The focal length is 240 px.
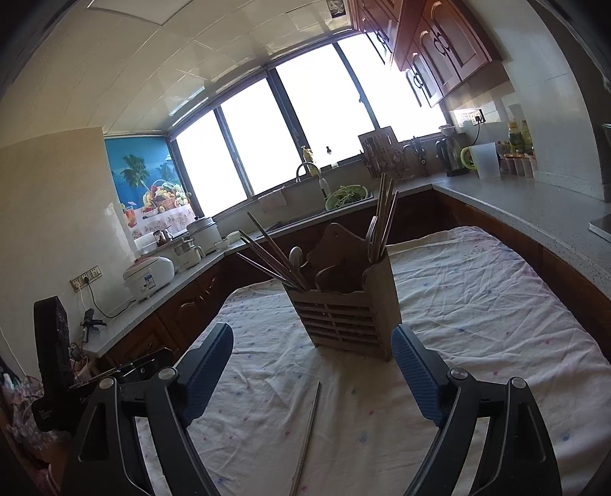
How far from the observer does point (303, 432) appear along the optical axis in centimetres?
23.0

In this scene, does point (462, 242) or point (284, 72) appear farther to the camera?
point (284, 72)

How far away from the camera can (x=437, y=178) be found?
1172 mm

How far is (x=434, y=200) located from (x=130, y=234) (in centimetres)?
209.5

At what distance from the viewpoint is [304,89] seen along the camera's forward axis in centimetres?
169.0

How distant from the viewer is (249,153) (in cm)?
205.0

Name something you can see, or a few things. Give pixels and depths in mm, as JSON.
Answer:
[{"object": "slatted wooden utensil holder", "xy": [343, 317], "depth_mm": 306}]

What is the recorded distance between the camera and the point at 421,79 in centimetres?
106.5

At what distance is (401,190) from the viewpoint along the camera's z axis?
1224 millimetres

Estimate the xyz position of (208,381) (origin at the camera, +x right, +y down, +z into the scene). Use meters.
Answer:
(-0.043, 0.050, 0.083)

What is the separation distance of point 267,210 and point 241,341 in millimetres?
1647

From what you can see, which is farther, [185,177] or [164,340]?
[185,177]

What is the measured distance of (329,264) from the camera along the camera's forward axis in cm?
36.2

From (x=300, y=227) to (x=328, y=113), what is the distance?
3.771 feet

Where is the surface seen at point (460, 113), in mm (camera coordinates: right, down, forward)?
(1161, -1148, 1270)

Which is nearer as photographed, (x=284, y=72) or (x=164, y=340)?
(x=164, y=340)

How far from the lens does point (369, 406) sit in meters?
0.235

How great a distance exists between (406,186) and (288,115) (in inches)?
49.50
